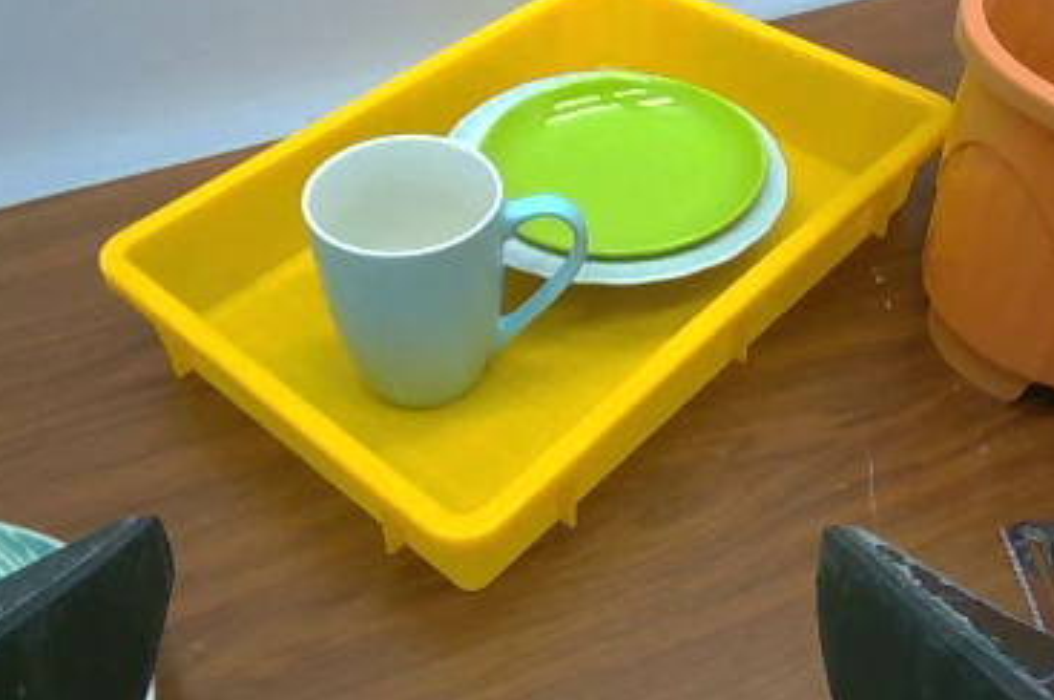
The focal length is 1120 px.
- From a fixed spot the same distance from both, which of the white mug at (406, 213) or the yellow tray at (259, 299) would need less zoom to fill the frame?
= the yellow tray
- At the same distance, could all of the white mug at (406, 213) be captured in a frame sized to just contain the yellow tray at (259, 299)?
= yes
